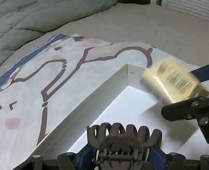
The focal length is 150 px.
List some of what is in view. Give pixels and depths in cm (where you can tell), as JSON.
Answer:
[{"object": "white box", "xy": [90, 94]}, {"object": "bed", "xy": [141, 22], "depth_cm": 63.4}, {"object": "cartoon-print sheet", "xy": [27, 77], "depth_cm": 34.4}]

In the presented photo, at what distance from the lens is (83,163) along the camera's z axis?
0.101 metres

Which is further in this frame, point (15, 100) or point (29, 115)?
point (15, 100)

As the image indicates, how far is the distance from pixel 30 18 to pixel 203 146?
2.415ft

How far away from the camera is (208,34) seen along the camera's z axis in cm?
55.0

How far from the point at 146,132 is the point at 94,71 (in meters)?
0.212

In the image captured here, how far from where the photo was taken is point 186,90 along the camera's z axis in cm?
14.4

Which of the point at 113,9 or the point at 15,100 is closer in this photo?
the point at 15,100

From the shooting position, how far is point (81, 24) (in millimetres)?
656

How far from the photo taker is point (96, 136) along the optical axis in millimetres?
142

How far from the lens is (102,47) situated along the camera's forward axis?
392 mm

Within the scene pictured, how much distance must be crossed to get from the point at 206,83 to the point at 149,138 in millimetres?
212

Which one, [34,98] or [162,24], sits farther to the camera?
[162,24]

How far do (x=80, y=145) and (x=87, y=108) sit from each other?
53 millimetres

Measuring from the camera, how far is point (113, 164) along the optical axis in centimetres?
11.8

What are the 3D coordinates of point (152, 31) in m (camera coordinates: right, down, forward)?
(0.179, -0.214, 0.540)

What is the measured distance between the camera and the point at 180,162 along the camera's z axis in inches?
2.94

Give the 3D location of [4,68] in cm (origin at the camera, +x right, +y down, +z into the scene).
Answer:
(-35.2, -7.7, 44.3)
